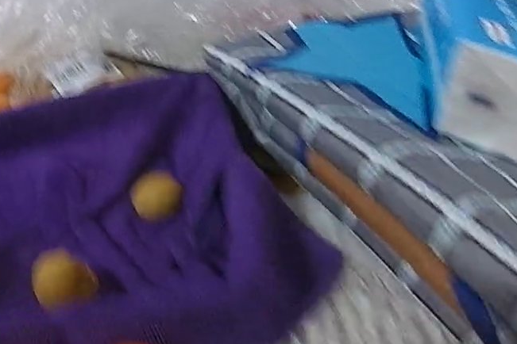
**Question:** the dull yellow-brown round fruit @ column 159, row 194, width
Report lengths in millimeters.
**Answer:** 26 mm

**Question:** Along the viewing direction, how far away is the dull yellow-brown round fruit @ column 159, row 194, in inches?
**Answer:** 9.5 in

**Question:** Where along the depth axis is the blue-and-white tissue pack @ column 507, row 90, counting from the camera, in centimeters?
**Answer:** 19.7 cm

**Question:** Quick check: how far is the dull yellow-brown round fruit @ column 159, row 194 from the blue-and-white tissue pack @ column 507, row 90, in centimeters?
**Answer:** 18.5 cm

